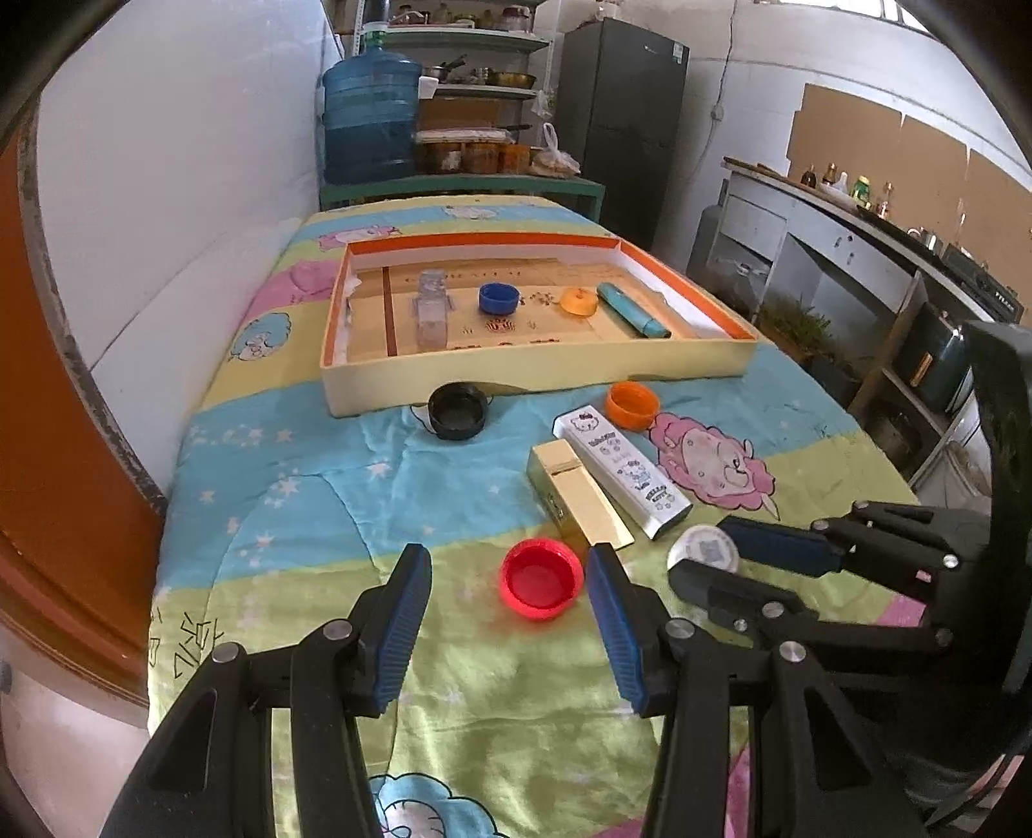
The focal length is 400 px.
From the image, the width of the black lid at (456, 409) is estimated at 3 cm.
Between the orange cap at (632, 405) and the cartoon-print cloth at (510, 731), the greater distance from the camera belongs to the orange cap.
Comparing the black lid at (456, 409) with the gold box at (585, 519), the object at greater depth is the black lid.
